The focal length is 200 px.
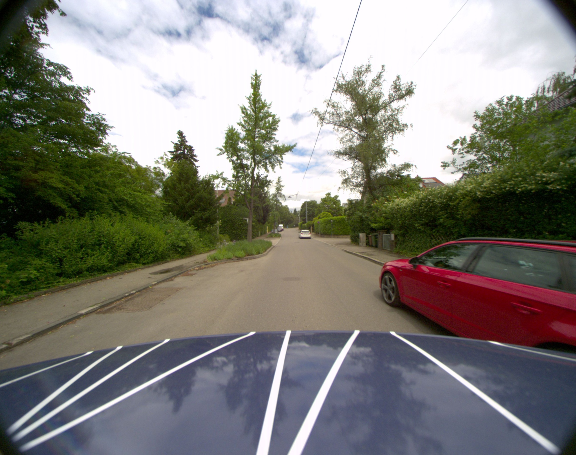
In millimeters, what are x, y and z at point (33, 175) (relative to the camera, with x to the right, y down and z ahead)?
(-8207, -1749, 6481)

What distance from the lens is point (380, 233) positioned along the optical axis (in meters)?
14.0

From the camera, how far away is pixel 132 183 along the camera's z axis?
13542 mm

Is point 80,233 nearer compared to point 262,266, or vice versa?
point 80,233

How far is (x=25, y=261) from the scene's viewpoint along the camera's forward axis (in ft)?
20.2

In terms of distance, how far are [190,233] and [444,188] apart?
45.6ft

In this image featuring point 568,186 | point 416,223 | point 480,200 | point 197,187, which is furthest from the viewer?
point 197,187

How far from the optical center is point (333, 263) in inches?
359

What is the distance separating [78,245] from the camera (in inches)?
243

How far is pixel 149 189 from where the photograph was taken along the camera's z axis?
15864 mm

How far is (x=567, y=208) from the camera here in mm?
4497

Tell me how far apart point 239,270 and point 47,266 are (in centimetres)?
521

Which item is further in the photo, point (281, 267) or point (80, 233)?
point (281, 267)

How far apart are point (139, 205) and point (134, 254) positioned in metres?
4.15

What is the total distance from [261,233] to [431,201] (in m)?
36.3

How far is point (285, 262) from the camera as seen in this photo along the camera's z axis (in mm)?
10193

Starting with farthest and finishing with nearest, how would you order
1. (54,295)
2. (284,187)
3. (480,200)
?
(284,187), (480,200), (54,295)

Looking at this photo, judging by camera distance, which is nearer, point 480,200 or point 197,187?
point 480,200

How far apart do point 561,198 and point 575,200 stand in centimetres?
21

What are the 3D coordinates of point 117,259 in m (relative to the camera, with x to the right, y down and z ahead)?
(-6.03, 1.04, 7.10)

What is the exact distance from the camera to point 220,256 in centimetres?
1028

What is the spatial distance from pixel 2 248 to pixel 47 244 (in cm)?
114

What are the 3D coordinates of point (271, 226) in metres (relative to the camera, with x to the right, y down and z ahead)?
(-6.26, -1.21, 71.31)
